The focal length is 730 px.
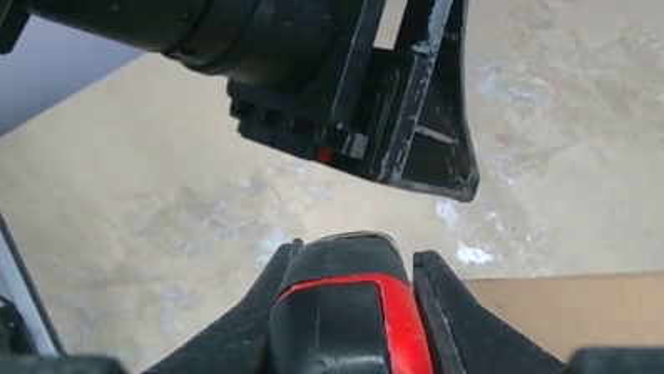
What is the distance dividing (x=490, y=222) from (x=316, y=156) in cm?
24.6

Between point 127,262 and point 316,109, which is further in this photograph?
point 127,262

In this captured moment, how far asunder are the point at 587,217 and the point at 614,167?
0.149 feet

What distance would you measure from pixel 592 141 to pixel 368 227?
0.568ft

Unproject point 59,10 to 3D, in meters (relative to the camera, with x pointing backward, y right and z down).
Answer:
(-0.216, -0.081, -0.052)

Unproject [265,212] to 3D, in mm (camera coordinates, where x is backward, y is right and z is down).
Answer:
(-528, -47, 18)

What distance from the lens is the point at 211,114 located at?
1.918 feet

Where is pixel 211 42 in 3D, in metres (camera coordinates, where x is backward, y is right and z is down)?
(-0.241, -0.040, -0.048)

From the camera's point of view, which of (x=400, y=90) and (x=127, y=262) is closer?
(x=400, y=90)

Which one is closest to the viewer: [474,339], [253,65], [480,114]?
[474,339]

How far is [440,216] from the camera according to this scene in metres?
0.50

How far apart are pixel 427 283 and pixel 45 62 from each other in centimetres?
58.9

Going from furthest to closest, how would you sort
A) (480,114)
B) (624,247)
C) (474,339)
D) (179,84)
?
(179,84) > (480,114) > (624,247) > (474,339)

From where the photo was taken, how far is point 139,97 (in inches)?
23.95

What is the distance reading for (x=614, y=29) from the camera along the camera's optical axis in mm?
563

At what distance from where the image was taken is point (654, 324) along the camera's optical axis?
0.26 meters

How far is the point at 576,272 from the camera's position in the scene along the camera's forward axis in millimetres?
465

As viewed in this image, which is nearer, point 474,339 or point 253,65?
point 474,339

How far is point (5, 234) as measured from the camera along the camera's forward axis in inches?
21.93

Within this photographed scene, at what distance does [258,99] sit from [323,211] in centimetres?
23.4

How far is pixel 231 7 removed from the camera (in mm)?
236

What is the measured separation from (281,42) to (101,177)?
1.171 feet

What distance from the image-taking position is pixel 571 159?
50.8 centimetres
